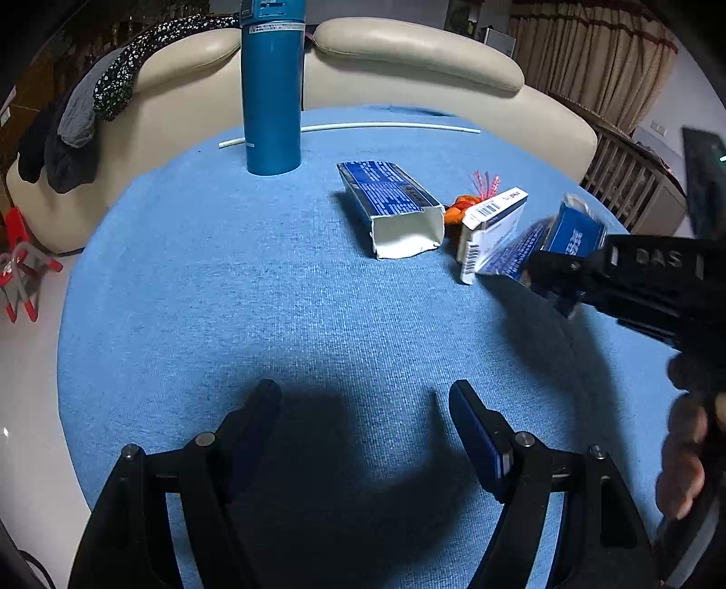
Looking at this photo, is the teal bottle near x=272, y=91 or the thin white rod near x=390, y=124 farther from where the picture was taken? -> The thin white rod.
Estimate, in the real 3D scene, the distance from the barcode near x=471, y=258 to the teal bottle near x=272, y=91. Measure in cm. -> 23.8 cm.
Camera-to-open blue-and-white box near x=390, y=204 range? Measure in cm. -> 17.3 cm.
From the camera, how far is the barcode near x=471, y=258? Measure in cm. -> 18.2 cm.
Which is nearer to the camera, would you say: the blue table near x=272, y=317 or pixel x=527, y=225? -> The blue table near x=272, y=317.
